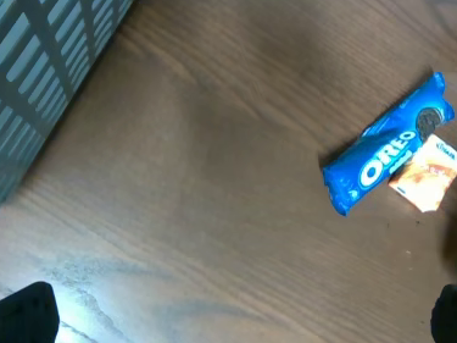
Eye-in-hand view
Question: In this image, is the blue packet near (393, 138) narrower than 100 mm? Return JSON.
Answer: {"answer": true}

